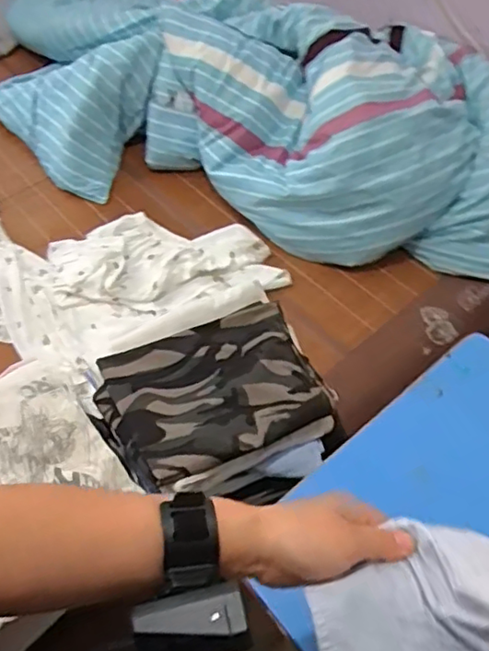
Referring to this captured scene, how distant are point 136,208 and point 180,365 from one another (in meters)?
0.691

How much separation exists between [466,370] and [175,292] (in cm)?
65.1

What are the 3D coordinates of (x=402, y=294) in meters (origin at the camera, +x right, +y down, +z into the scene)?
(0.318, -0.068, 1.230)

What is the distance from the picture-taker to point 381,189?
3.787ft

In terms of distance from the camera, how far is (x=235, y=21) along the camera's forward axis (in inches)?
55.87

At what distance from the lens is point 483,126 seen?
1.278m

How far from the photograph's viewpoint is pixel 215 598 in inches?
14.78

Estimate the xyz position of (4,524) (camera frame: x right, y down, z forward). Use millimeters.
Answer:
(-148, 121, 363)

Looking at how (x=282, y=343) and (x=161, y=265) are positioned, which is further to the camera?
(x=161, y=265)

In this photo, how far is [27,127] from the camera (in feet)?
4.606

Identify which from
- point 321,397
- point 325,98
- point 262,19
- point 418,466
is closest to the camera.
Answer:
point 418,466

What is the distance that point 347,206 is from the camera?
3.871 ft

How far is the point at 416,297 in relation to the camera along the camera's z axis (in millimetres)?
1224

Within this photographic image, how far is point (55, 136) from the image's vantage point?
1.378 m

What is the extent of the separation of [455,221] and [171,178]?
659 millimetres

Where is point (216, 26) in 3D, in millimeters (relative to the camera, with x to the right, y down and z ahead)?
(-64, -705, 1321)

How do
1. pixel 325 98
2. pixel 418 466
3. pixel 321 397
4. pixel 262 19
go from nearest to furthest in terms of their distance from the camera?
1. pixel 418 466
2. pixel 321 397
3. pixel 325 98
4. pixel 262 19

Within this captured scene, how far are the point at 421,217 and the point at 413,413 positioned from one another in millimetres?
624

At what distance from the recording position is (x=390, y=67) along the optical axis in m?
1.227

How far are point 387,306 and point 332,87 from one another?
456 millimetres

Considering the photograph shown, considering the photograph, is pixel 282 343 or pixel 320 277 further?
pixel 320 277

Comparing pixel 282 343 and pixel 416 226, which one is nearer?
pixel 282 343

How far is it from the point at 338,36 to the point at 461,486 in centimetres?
96.2
